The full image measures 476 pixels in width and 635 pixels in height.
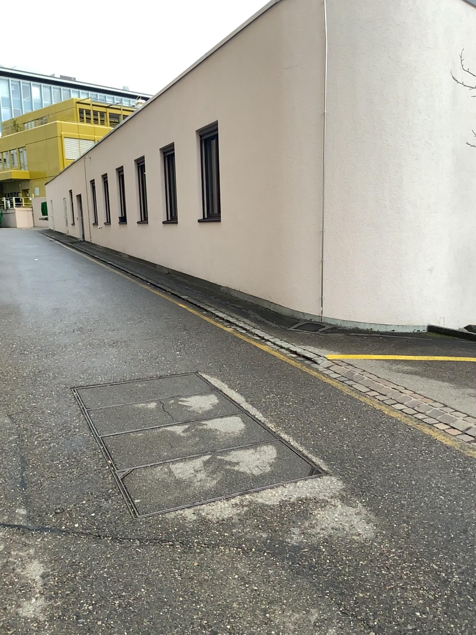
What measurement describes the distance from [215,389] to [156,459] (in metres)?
1.41

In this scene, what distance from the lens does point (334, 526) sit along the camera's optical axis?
267cm

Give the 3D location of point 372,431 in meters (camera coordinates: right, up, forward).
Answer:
(0.98, -0.88, 3.82)

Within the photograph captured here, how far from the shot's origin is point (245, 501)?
2896 millimetres

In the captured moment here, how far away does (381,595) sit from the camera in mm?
2188

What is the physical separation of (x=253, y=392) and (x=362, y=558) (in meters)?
2.34

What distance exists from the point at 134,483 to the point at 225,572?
37.3 inches

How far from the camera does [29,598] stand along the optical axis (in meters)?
2.14

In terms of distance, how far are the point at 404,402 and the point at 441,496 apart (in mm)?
1537

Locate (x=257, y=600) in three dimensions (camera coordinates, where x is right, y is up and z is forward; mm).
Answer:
(85, -1180, 2152)

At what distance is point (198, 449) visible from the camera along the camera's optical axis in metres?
3.53

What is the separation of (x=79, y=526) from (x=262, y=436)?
149 cm

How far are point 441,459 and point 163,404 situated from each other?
7.01ft

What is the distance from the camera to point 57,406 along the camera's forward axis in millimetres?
4223

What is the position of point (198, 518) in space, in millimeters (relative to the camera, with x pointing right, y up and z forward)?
(-199, -1070, 2721)

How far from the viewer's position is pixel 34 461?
3.30 m

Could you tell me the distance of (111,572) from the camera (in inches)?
90.5

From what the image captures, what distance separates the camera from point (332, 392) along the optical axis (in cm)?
470
